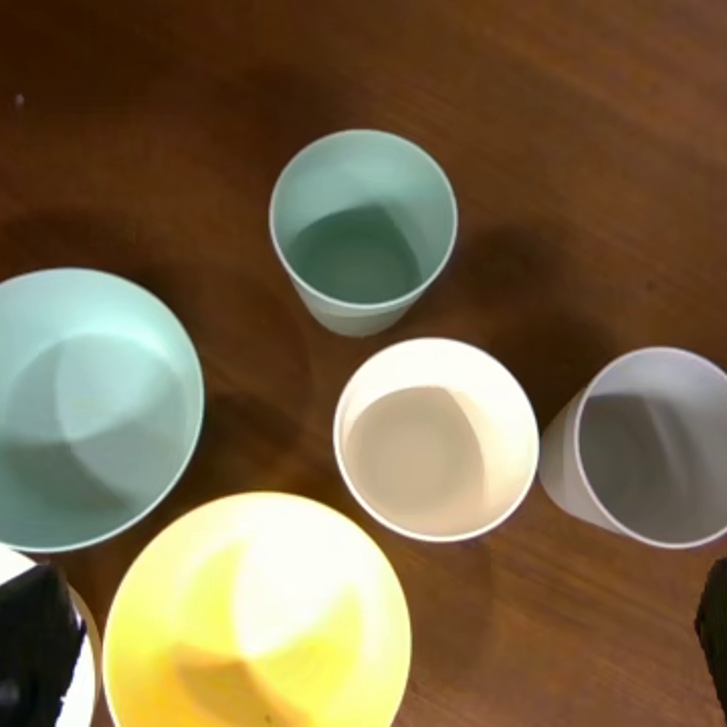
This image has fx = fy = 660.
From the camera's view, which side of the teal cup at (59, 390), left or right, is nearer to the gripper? right
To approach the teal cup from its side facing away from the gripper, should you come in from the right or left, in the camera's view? left
